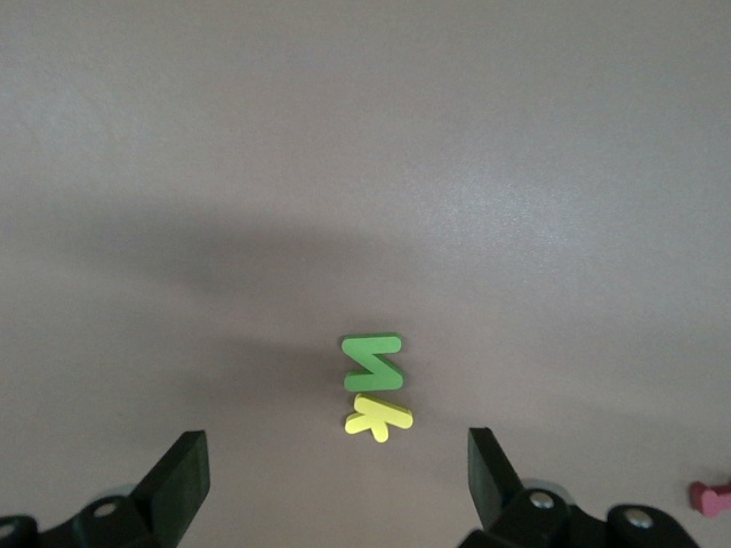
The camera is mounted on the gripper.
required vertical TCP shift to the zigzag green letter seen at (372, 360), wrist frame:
up 0.5 cm
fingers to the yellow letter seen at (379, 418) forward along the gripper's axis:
7.6 cm
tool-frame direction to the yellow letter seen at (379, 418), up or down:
down
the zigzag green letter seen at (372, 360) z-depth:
23.9 cm
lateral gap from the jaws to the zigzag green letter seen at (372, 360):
right 1.4 cm
